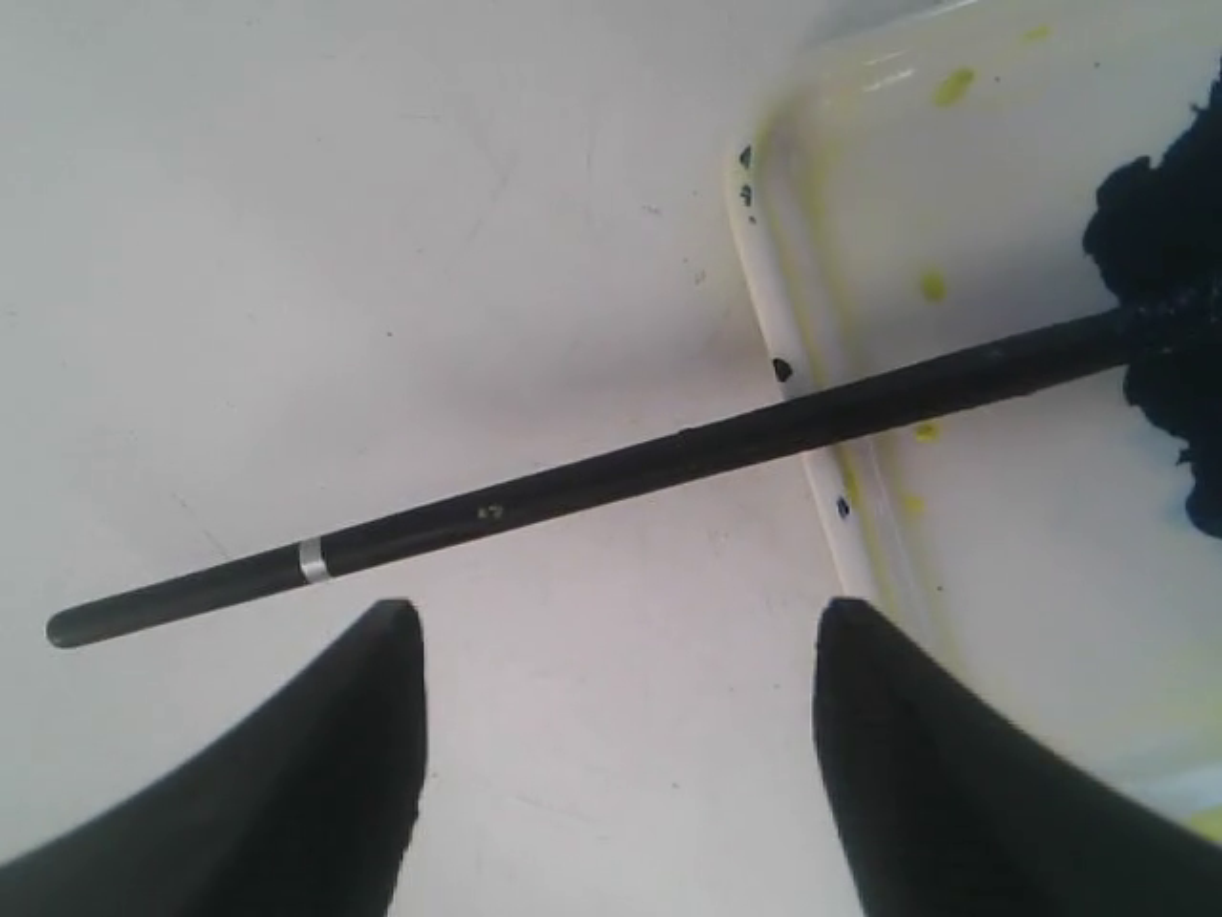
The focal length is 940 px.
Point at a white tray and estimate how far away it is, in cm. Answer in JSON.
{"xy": [795, 384], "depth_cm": 21.3}
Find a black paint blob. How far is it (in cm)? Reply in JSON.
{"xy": [1165, 287], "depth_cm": 21.8}
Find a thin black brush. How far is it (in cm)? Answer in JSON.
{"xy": [631, 467], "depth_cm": 19.9}
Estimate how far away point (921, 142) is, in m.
0.22
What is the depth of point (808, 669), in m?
0.22
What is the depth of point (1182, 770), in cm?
21.8
